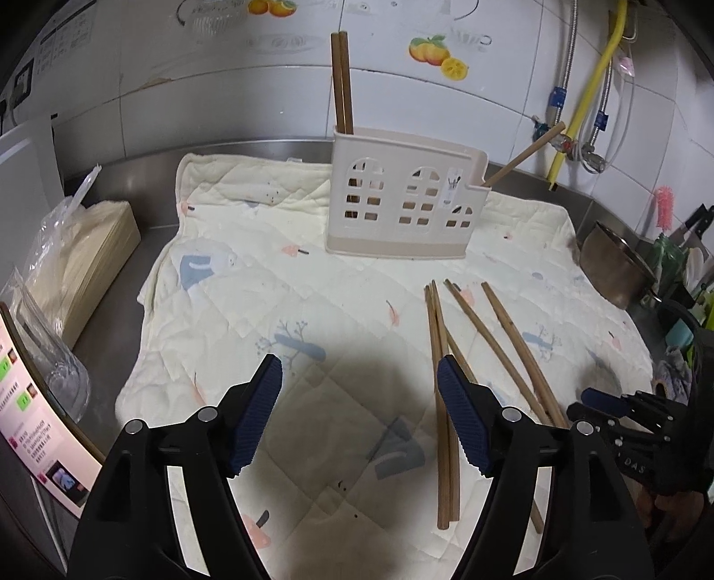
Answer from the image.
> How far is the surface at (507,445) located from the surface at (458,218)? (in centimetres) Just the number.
29.6
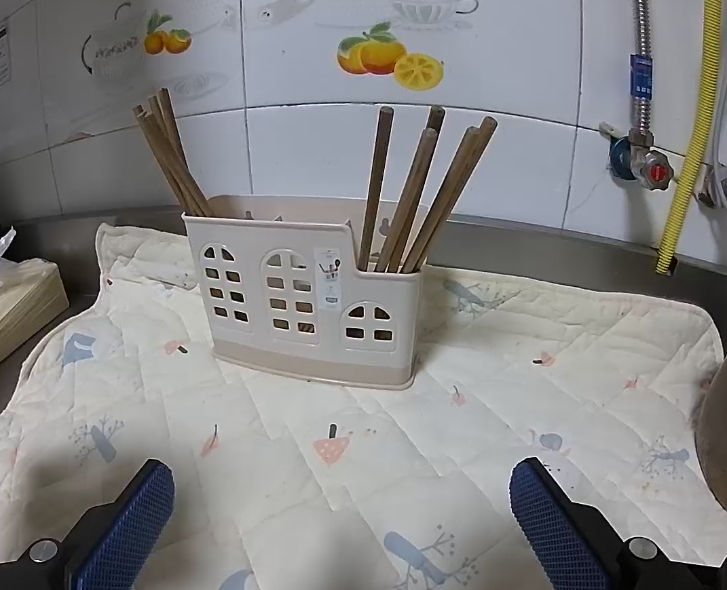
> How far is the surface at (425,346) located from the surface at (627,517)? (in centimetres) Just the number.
24.1
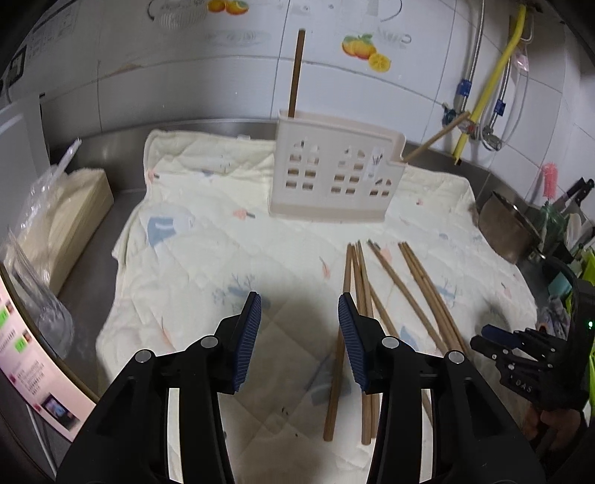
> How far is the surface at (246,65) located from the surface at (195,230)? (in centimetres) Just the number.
26.8
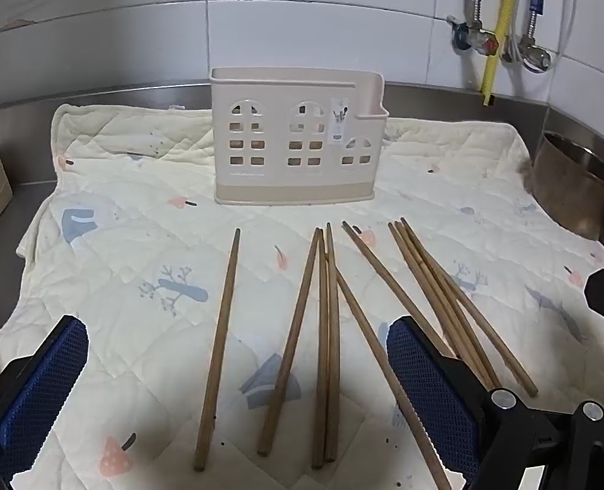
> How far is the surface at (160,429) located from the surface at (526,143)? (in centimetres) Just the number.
74.3
